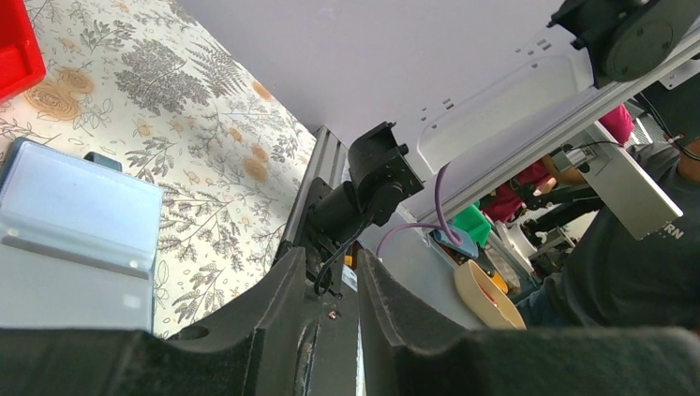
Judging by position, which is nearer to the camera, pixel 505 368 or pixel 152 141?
pixel 505 368

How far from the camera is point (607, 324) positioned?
1.23m

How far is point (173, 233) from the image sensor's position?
326mm

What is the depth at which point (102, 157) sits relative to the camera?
0.971ft

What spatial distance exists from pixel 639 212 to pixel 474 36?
607 millimetres

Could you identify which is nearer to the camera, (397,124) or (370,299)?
(370,299)

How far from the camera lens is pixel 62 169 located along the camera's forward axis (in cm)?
26.2

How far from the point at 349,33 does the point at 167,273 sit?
0.53 m

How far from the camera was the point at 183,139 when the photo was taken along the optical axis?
1.360 feet

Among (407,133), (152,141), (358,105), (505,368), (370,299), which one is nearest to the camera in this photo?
(505,368)

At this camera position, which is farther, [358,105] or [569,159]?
[569,159]

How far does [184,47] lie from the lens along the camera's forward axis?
1.774ft

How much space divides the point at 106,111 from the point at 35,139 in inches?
3.11

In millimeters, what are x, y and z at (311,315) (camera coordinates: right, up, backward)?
(-38, -117, -395)

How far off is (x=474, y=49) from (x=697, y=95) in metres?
0.46

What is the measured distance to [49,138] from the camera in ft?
0.95

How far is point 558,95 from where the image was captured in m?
0.40

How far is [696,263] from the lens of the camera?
1.03m

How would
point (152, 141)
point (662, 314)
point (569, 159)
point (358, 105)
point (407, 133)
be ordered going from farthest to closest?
point (662, 314)
point (569, 159)
point (358, 105)
point (407, 133)
point (152, 141)

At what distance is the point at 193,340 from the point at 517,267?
145.5 centimetres

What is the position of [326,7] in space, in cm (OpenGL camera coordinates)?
(-3.9, 31.6, -66.7)

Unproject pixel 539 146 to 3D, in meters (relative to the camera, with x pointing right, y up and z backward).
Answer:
(0.364, 0.099, -0.786)

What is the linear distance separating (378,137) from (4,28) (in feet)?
1.07
